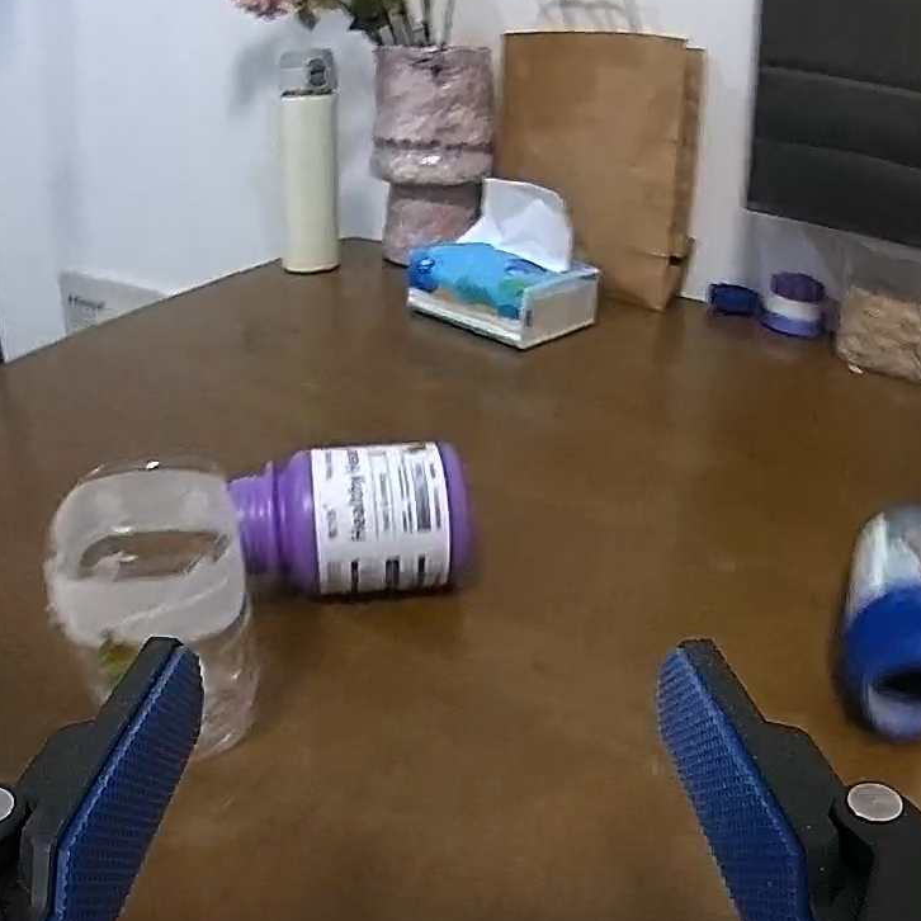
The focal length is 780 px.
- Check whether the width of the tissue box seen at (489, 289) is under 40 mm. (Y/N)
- N
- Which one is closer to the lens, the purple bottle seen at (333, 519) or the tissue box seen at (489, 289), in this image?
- the purple bottle
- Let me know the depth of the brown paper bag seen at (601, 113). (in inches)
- about 27.2 in
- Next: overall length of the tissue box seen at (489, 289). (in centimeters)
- about 16.3 cm
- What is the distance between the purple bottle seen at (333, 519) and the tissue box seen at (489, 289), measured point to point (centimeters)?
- about 34.3 cm
